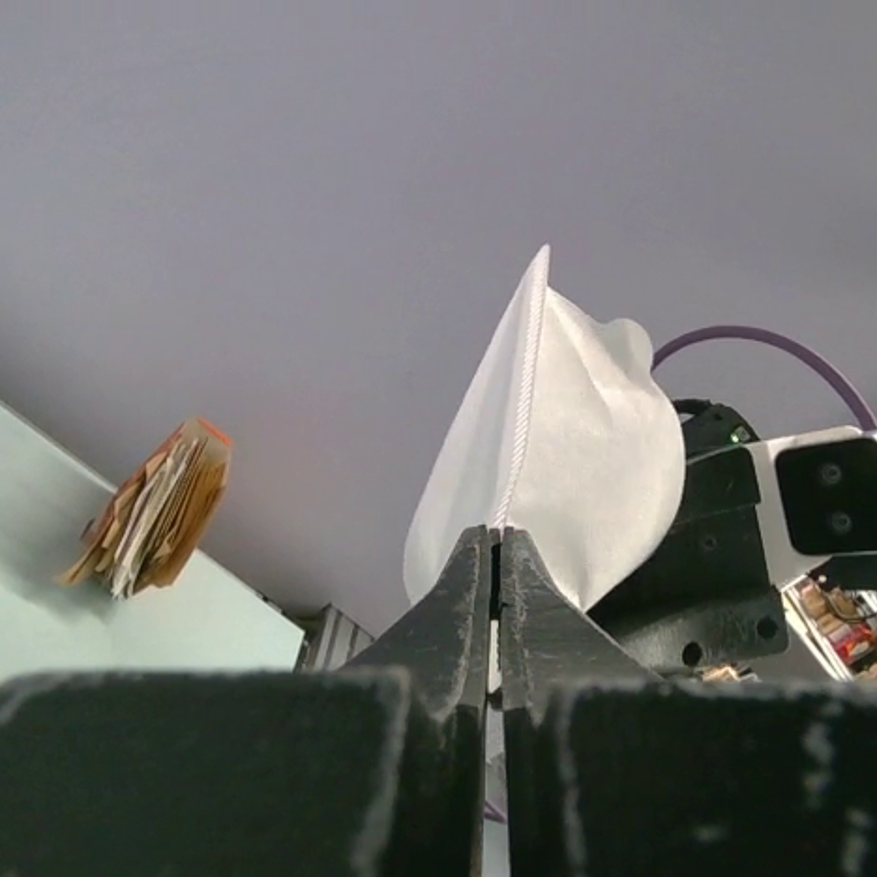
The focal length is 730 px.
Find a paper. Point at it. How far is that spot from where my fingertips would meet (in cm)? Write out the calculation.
Where the fingertips would meet: pixel (497, 542), depth ≈ 14.9 cm
Paper: pixel (139, 542), depth ≈ 65.1 cm
Ahead = object depth - fingertip depth = 65.1 - 14.9 = 50.2 cm
Right of the fingertips ≈ -32.6 cm
Down from the fingertips ≈ 6.0 cm
Straight-line distance = √(ahead² + right² + down²) = √(50.2² + (-32.6)² + 6.0²) = 60.2 cm
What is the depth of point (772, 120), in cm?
71.6
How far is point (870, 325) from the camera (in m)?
0.82
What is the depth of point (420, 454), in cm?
86.2
